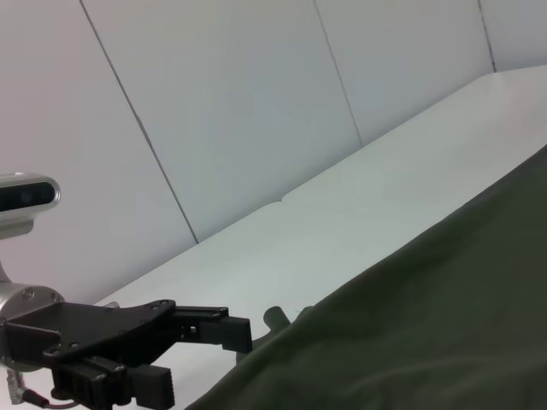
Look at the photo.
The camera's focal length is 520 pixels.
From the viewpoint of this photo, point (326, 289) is 54.8 centimetres away.
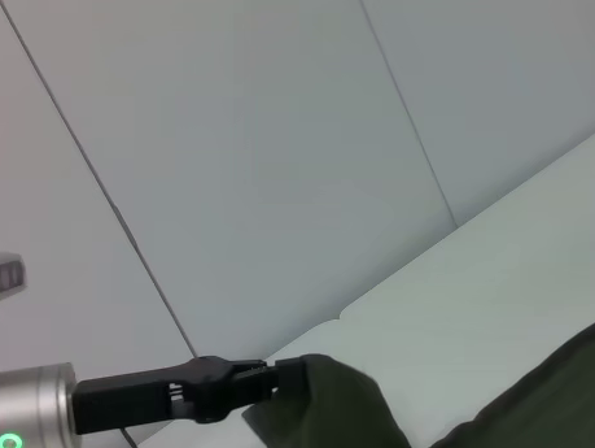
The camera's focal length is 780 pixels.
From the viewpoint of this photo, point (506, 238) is 88.1 centimetres away.
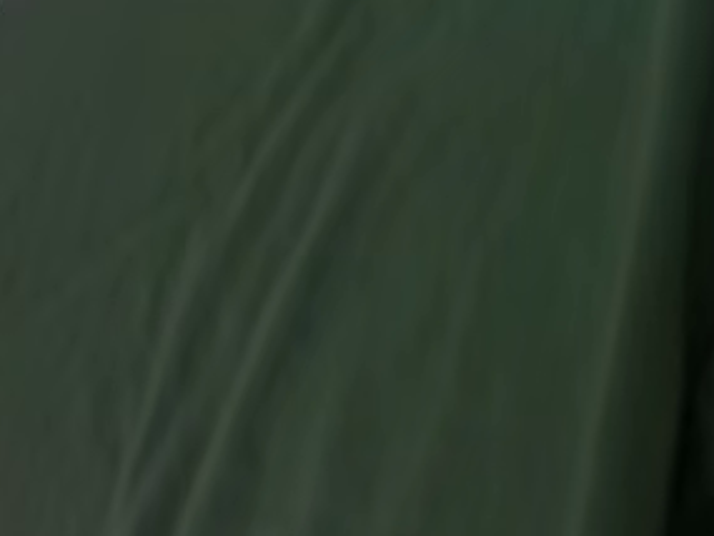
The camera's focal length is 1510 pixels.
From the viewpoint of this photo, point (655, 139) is 31.5 centimetres away.
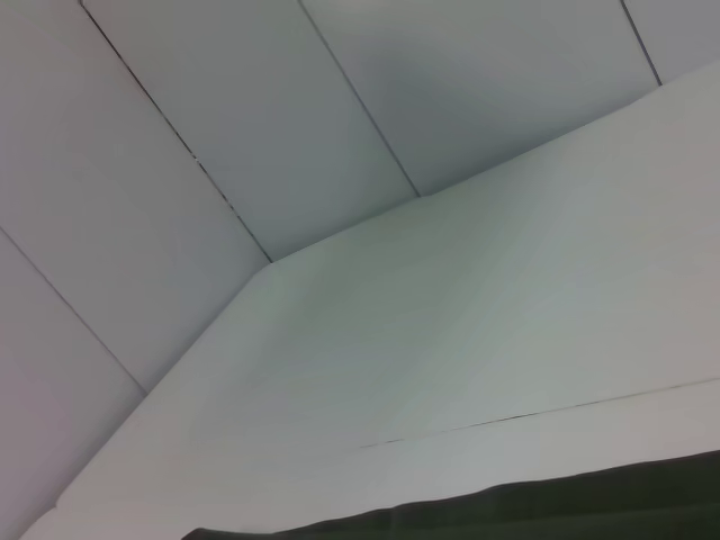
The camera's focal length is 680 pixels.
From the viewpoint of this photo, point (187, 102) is 120.1 centimetres away.
